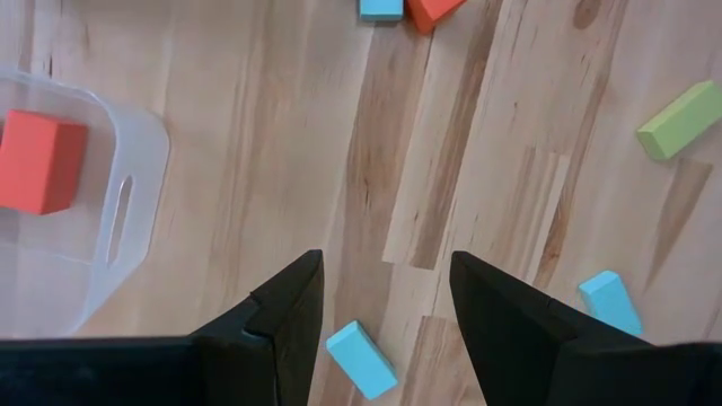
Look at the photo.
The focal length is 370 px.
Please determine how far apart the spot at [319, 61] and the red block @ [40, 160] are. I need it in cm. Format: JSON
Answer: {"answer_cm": 19.0}
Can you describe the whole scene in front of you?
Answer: I'm looking down at a tabletop with several coloured blocks scattered on it, in light blue, green and orange-red. On the left is a clear plastic bin with a red block inside. My two black gripper fingers reach in from the bottom of the view.
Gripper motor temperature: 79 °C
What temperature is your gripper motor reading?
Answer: My gripper motor is reading 79 °C.
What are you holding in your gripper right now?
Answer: I'm not holding anything; my fingers are open.
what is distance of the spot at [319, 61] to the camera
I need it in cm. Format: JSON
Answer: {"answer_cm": 26.3}
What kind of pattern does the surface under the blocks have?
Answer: It has a wood-grain pattern of light and darker brown strips.
